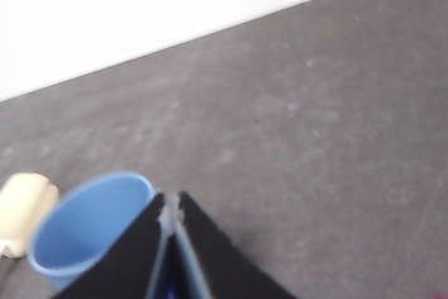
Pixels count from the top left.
### Horizontal direction for moving the brush near 6,231 to the cup near 89,226? (left/right)
right

### which vertical way in the frame should the gripper move to line up with the cup near 89,226?
down

